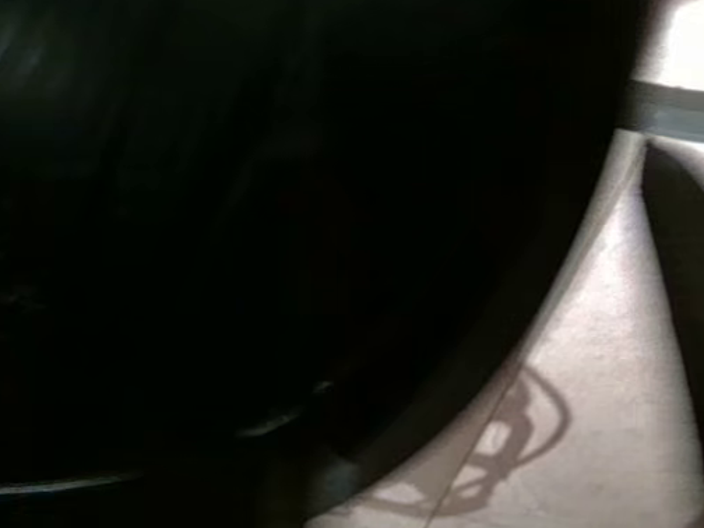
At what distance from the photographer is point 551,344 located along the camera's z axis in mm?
524

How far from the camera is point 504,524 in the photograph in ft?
2.217

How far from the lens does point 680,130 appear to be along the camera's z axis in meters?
0.391

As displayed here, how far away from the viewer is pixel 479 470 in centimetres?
62.9

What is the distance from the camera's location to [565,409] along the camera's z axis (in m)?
0.566
